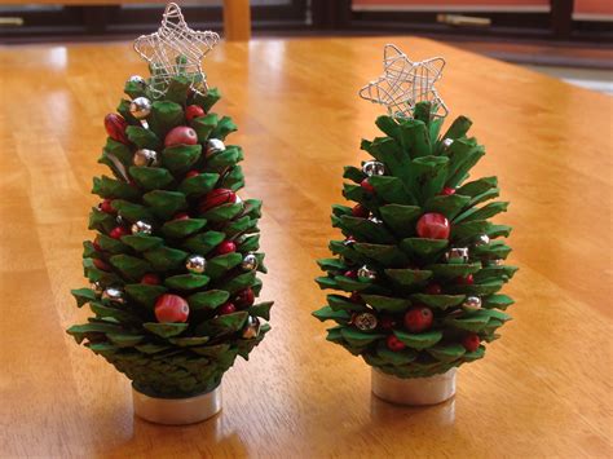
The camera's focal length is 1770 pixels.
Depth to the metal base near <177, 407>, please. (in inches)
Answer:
Estimated at 31.1 in.
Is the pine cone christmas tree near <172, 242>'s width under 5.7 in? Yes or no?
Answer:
yes
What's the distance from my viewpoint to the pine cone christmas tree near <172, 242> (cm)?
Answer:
The camera is 76.7 cm from the pine cone christmas tree near <172, 242>.
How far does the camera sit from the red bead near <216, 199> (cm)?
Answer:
The depth is 76.8 cm.
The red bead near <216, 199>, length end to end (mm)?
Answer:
It comes to about 16 mm.
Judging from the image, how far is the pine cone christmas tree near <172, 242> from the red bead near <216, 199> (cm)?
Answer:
My estimate is 2.7 cm.
